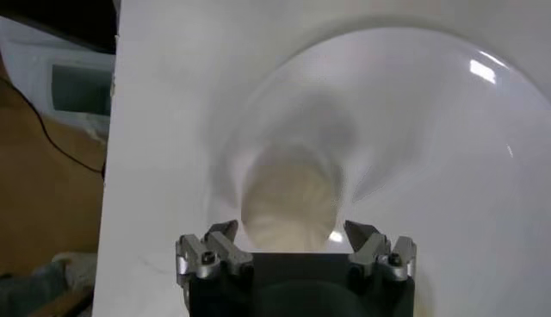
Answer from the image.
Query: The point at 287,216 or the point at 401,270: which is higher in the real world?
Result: The point at 401,270
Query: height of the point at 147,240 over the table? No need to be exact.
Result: 0 millimeters
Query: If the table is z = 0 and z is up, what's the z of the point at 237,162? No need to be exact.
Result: 17 millimeters
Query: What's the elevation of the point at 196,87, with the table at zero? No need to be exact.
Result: 0 millimeters
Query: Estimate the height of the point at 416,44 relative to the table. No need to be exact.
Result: 24 millimeters
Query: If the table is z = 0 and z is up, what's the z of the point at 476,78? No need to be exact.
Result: 18 millimeters
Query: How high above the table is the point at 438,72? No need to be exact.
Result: 17 millimeters
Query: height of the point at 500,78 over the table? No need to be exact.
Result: 20 millimeters
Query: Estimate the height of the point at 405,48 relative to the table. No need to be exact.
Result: 22 millimeters
